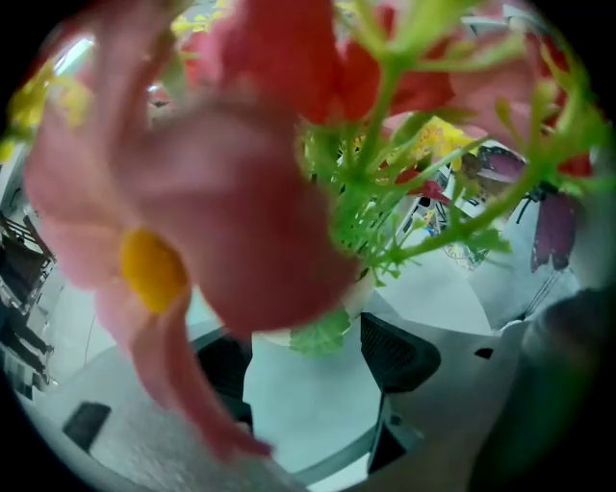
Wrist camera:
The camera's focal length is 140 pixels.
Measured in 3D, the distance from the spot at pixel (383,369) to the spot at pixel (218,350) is 81mm.
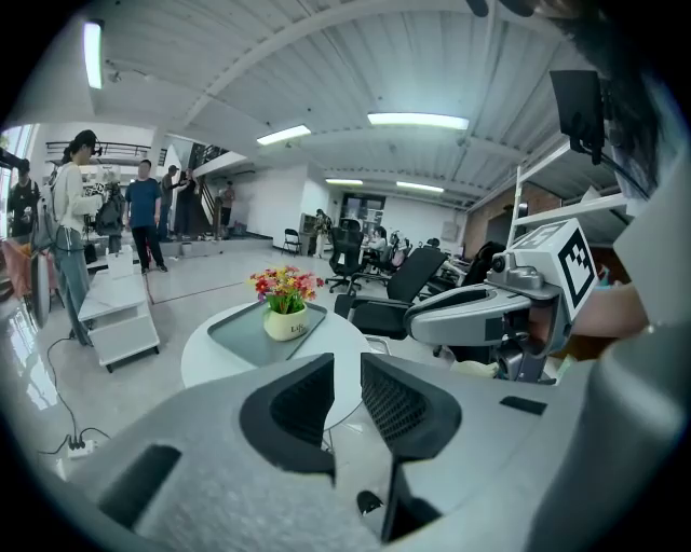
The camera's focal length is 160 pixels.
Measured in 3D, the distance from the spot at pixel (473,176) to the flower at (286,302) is 4659mm.
